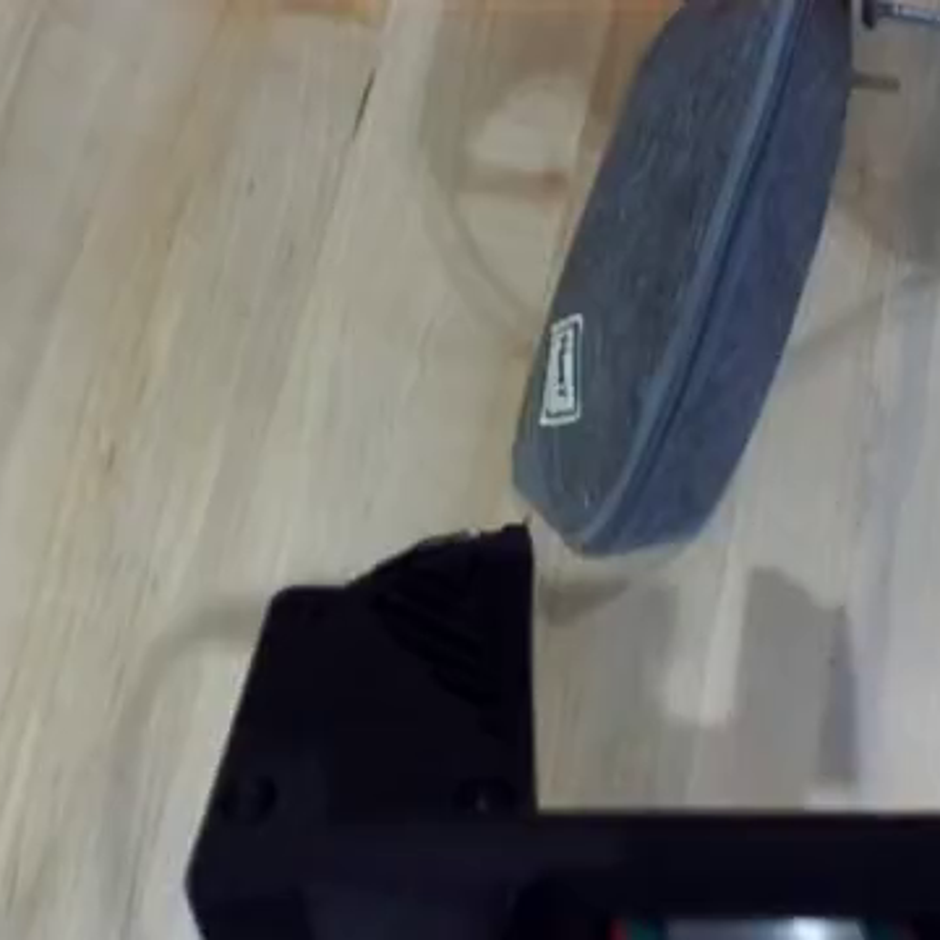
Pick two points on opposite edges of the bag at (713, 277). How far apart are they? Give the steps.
Actual size ≈ 8.5 cm
Endpoints: (575, 231), (798, 305)
Apparent size = √((798 - 575)² + (305 - 231)²) = 235 px
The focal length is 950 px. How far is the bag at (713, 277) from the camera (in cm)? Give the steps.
Distance from the camera = focal length × actual size / apparent size = 950 × 8.5 / 235 = 34.4 cm
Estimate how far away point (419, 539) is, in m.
0.361
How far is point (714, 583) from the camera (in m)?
0.366
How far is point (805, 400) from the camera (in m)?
0.382
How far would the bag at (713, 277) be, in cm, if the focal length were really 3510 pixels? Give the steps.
Distance from the camera = focal length × actual size / apparent size = 3510 × 8.5 / 235 = 127.0 cm
